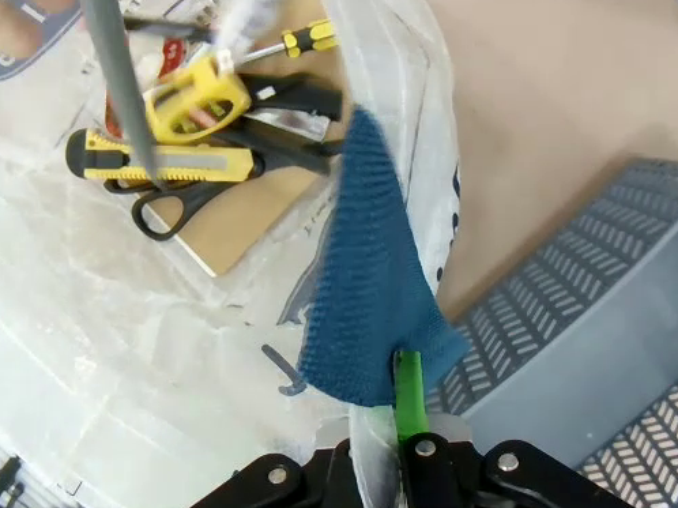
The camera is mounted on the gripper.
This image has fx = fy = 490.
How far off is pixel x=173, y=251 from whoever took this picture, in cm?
around 37.7 cm

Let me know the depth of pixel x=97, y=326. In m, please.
around 0.400 m

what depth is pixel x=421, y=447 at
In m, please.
around 0.098 m

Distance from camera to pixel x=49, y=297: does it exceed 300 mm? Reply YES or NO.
YES

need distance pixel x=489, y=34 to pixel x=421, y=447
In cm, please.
around 31.5 cm

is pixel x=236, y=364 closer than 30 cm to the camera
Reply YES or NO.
NO

